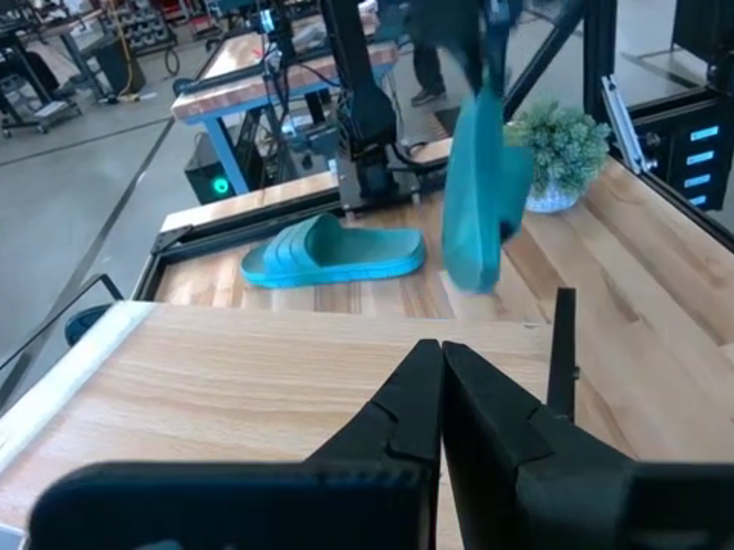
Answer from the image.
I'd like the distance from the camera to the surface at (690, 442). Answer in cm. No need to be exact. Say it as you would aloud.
Thirty-seven centimetres

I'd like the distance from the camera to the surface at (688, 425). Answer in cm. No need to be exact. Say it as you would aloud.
Thirty-eight centimetres

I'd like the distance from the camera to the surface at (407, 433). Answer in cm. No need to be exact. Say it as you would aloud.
Six centimetres

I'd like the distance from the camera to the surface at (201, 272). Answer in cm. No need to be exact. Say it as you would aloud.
Seventy-seven centimetres

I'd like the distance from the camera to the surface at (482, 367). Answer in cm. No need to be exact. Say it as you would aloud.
Nine centimetres

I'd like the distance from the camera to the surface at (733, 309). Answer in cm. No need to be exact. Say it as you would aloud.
Forty-five centimetres

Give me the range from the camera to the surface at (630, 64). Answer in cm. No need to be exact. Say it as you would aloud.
Three hundred sixteen centimetres

